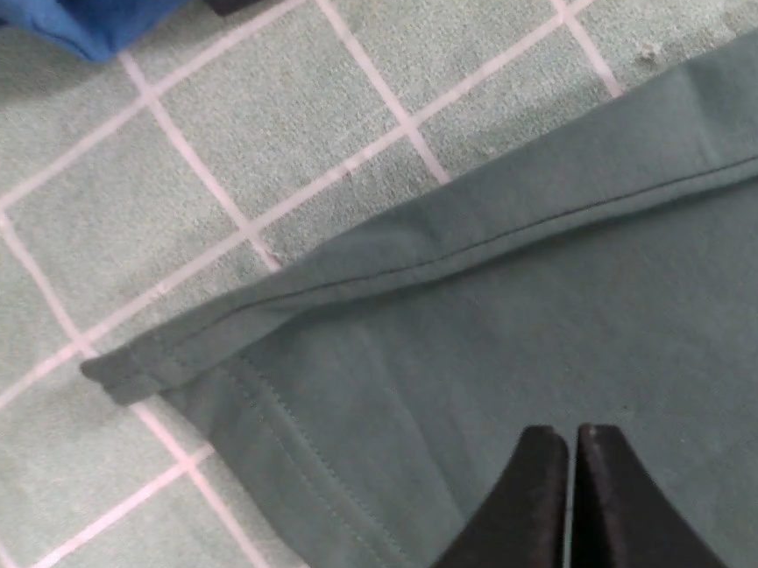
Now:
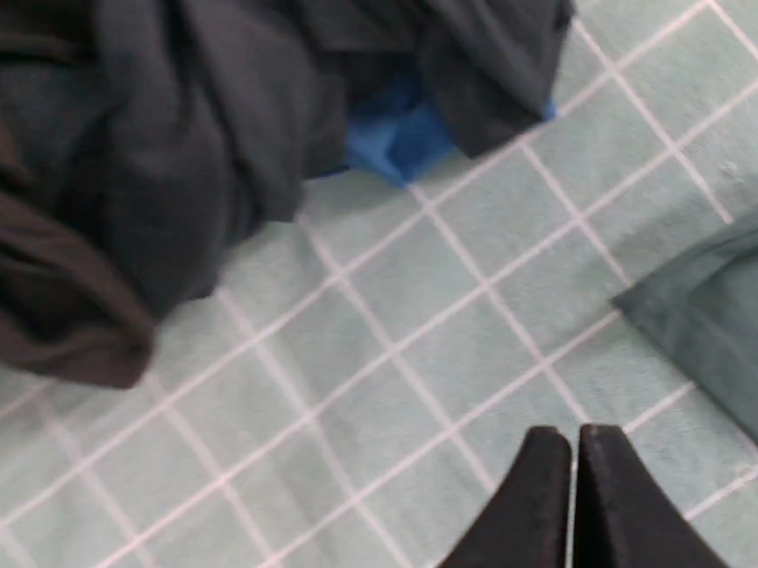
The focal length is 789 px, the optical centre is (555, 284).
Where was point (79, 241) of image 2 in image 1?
out of view
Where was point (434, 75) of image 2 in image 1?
out of view
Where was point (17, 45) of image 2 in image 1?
out of view
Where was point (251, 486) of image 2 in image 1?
out of view
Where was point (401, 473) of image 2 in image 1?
[121, 525]
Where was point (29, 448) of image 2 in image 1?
out of view
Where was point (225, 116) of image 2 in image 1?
out of view
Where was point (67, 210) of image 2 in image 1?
out of view
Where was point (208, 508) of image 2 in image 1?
out of view
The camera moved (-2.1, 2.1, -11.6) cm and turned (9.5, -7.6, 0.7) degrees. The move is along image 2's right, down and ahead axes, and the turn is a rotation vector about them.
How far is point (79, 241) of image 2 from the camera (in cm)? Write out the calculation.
Match in image 1: out of view, so can't triangulate
Depth ≈ 28.5 cm
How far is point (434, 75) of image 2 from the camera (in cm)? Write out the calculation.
Match in image 1: out of view, so can't triangulate
Depth ≈ 29.3 cm
